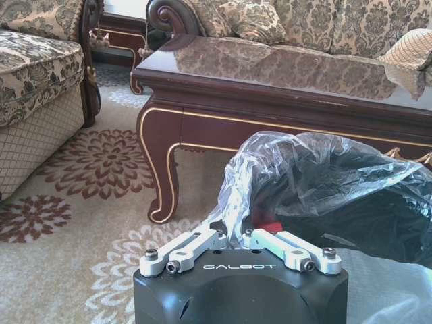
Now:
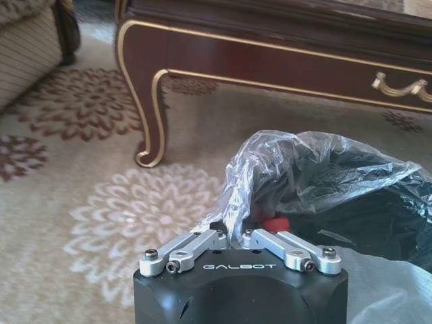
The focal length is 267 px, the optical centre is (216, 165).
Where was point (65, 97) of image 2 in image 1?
[86, 157]
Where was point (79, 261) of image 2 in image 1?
[99, 316]
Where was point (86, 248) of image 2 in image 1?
[105, 303]
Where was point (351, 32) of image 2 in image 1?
[330, 113]
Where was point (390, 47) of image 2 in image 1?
[365, 123]
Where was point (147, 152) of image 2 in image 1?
[159, 209]
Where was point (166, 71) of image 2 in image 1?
[178, 144]
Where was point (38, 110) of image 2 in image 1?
[62, 170]
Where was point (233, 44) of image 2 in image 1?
[234, 123]
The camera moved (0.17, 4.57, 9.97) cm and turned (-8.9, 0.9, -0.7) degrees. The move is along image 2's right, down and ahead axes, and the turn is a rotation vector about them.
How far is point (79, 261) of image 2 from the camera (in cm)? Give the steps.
Match in image 1: (99, 316)
Lens distortion: small
Without the rotation = (99, 316) rotated by (8.9, -0.9, 0.7) degrees = (101, 265)
Disparity in x = 101 − 79 = 22 px
Pixels from centre = 101 − 216 = -115 px
Depth = (focal length × move right − pixels from centre × move ahead) ÷ disparity = (267 × 0.17 − (-115) × 9.97) ÷ 22 = (45.39 − (-1146.55)) ÷ 22 = 1191.94 ÷ 22 = 54.2 cm
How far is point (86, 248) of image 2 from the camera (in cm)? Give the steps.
Match in image 1: (105, 303)
Lens distortion: small
Without the rotation = (105, 303) rotated by (8.9, -0.9, 0.7) degrees = (106, 253)
Disparity in x = 106 − 86 = 20 px
Pixels from centre = 106 − 216 = -110 px
Depth = (focal length × move right − pixels from centre × move ahead) ÷ disparity = (267 × 0.17 − (-110) × 9.97) ÷ 20 = (45.39 − (-1096.7)) ÷ 20 = 1142.09 ÷ 20 = 57.1 cm
